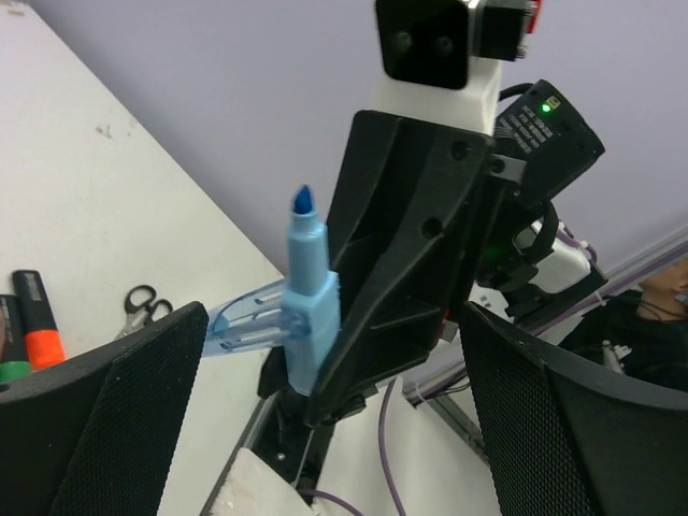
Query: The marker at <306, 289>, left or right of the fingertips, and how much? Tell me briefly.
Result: 0.004 metres left or so.
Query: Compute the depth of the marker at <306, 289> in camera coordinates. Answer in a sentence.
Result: The camera is 0.116 metres from the marker at <306, 289>.
